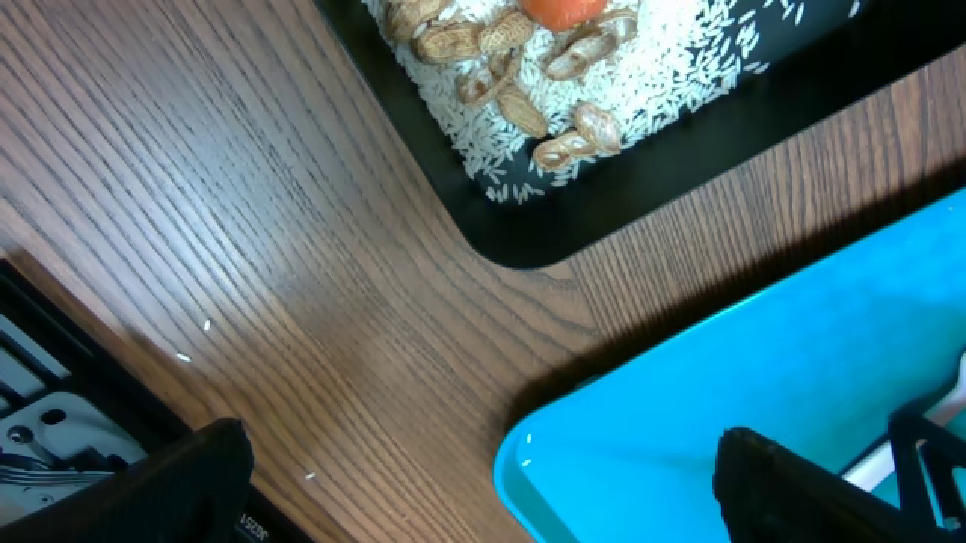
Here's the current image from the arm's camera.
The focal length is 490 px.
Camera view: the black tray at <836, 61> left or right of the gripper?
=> right
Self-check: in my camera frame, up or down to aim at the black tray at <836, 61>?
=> up
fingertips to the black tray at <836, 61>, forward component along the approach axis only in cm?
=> 11.6
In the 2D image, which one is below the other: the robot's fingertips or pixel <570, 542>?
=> pixel <570, 542>
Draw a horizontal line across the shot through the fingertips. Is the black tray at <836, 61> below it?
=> no
